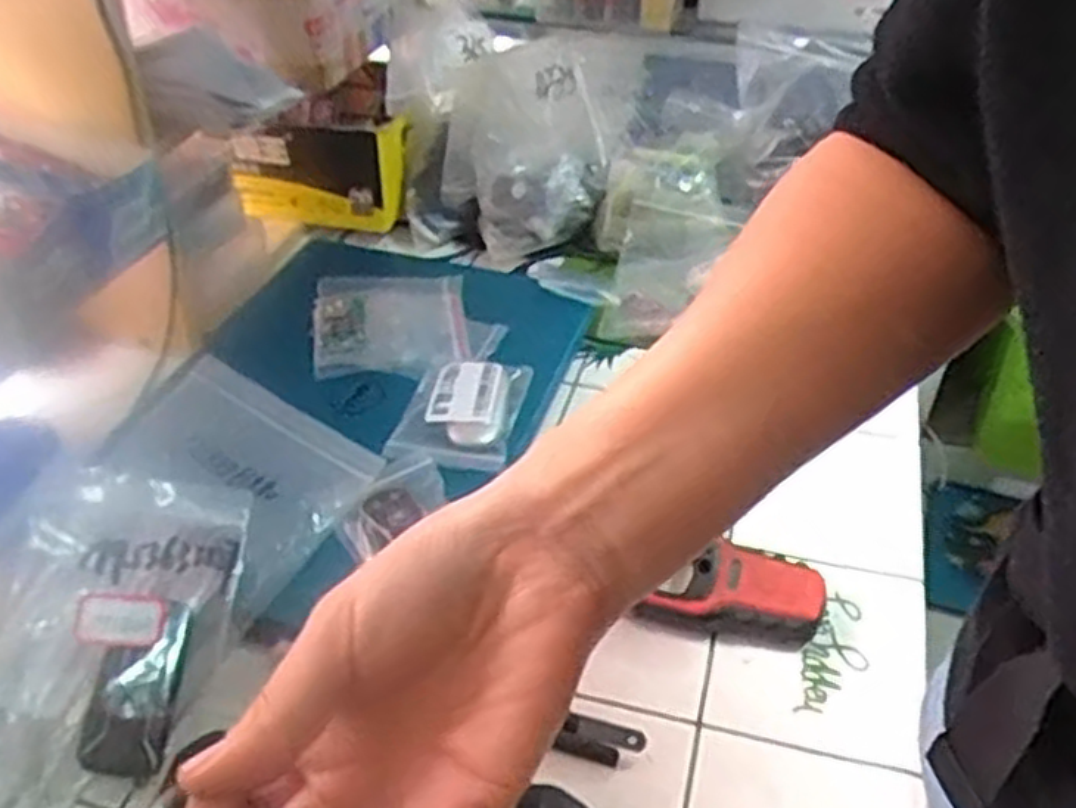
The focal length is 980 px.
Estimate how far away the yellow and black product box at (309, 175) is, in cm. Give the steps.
Edge pixels: (234, 183), (405, 174)
Real span ≈ 13.5 cm
Span in pixels = √((405 − 234)² + (183 − 174)²) = 171 px
Depth = focal length × real span / span in pixels = 980 × 13.5 / 171 = 77.4 cm
